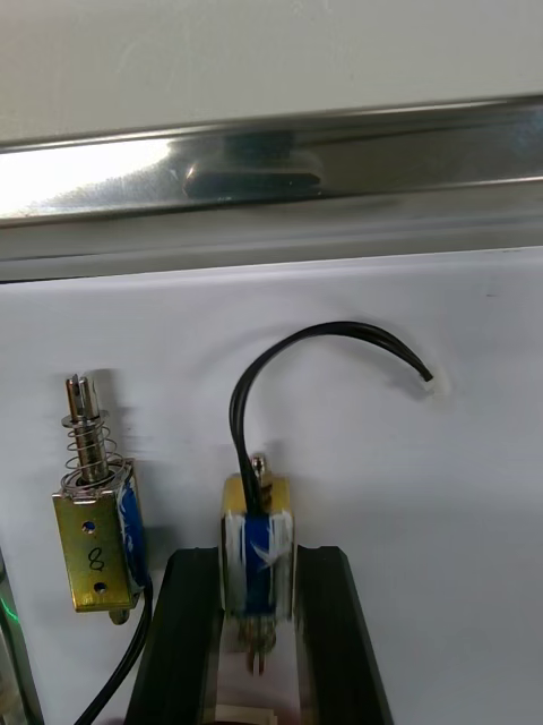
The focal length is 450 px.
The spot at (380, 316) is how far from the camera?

Approximately 3.9 inches.

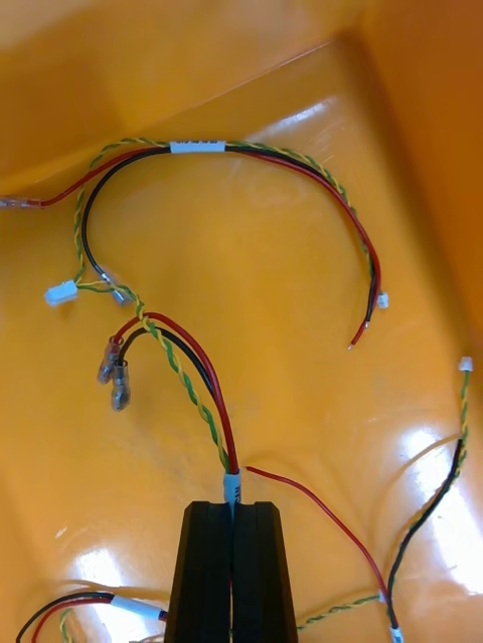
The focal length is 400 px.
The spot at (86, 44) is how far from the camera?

Approximately 4.6 inches.

